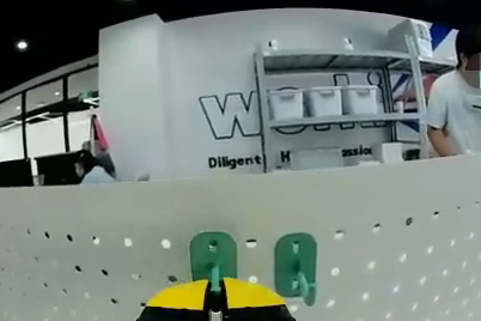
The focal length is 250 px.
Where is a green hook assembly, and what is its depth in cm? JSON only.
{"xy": [213, 258], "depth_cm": 13.5}
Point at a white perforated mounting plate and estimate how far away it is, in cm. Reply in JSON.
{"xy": [405, 248], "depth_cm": 12.5}
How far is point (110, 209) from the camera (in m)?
0.148
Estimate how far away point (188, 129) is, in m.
2.619
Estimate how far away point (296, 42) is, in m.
2.371
